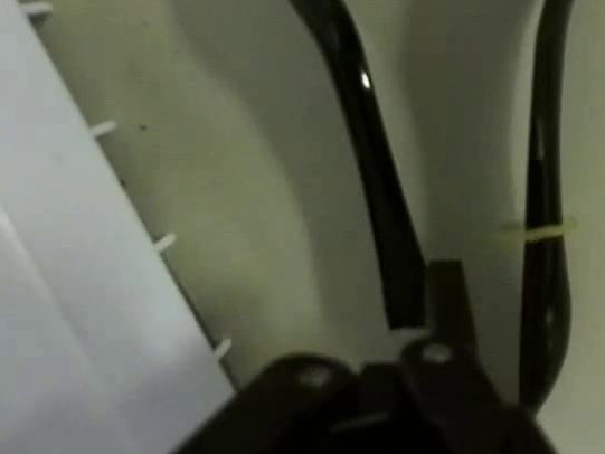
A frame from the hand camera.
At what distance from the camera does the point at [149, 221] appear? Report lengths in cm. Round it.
About 24 centimeters
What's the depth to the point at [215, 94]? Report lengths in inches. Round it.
About 9 inches
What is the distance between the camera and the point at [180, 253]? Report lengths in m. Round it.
About 0.24 meters
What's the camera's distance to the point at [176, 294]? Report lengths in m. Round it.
About 0.21 meters
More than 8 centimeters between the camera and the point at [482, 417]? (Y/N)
Y
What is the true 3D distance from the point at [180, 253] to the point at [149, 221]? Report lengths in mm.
About 12 millimeters
